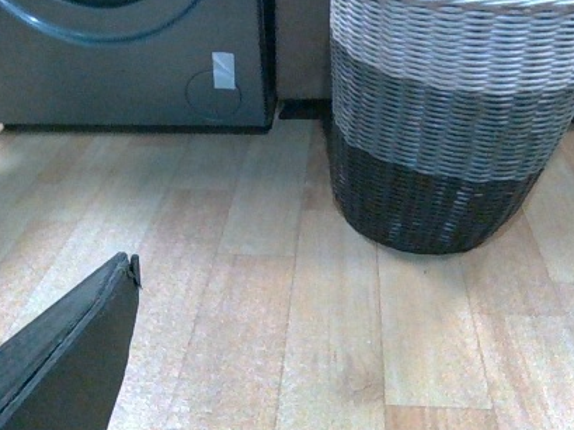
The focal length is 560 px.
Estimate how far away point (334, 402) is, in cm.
65.4
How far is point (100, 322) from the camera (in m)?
0.09
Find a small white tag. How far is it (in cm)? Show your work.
Position in the image: (225, 61)
Opposite edges: (223, 52), (223, 89)
Apparent size = 89 − 52 = 37 px
Physical size ≈ 7.4 cm
Depth = focal length × physical size ÷ apparent size = 560 × 7.4 ÷ 37 = 112.0 cm
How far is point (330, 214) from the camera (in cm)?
95.5
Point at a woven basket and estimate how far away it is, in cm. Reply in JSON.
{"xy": [473, 31], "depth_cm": 66.3}
